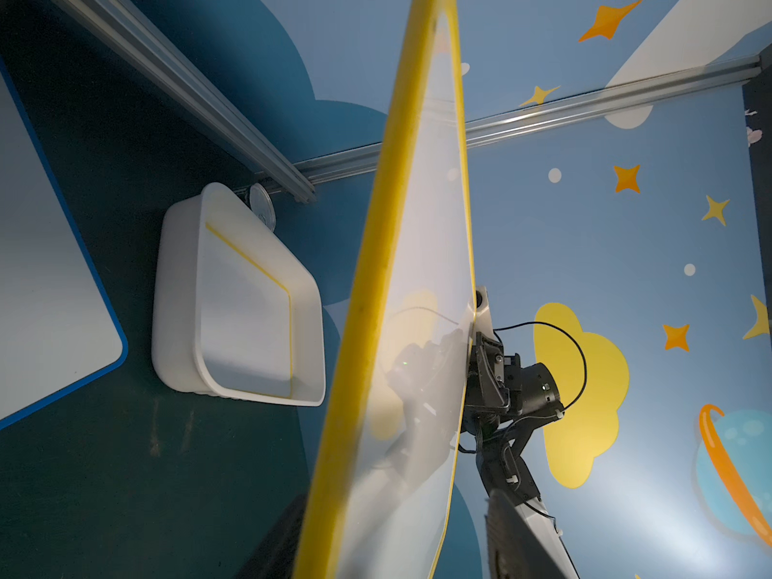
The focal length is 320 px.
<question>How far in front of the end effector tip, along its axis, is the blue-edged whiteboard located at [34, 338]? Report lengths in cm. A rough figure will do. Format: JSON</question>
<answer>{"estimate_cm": 14}</answer>
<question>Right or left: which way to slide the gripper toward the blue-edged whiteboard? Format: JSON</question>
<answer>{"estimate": "left"}</answer>
